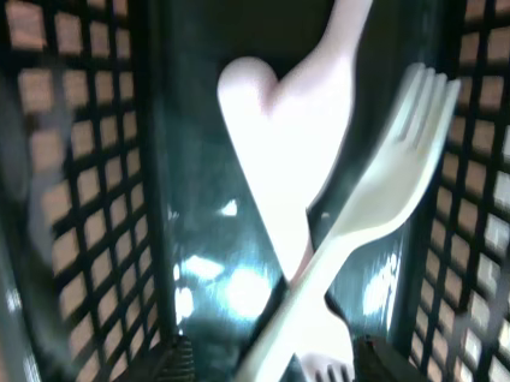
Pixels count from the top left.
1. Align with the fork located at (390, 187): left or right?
right
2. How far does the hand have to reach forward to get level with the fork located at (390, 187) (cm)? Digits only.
6.5
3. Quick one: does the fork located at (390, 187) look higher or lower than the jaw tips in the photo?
higher
